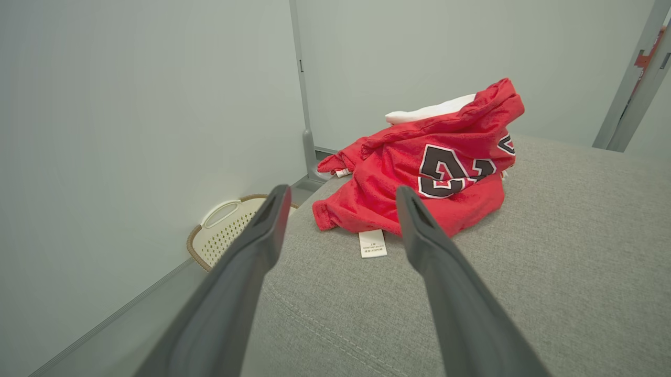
[request] Determine the additional camera distance of the basket near (225, 230) over the point at (281, 328).
(A) 421 millimetres
(B) 197 millimetres
(C) 902 millimetres
[reply] A
[request] Determine the additional camera distance of the point at (283, 170) over the garment near (429, 177).
(A) 496 millimetres
(B) 786 millimetres
(C) 198 millimetres
(D) 313 millimetres
[reply] A
[request] Determine the additional camera distance of the point at (529, 93) over the point at (81, 172).
(A) 516 millimetres
(B) 260 millimetres
(C) 1023 millimetres
(D) 131 millimetres
[reply] B
[request] Determine the additional camera distance of the point at (409, 92) over the point at (583, 337).
(A) 1835 millimetres
(B) 913 millimetres
(C) 1294 millimetres
(D) 644 millimetres
[reply] D
[request] I want to know how far the garment near (429, 177) is from the basket near (225, 230).
(A) 1113 millimetres
(B) 2288 millimetres
(C) 541 millimetres
[reply] C
[request] Distance of the point at (178, 57) from the lens?
(A) 484 millimetres
(B) 342 millimetres
[reply] A
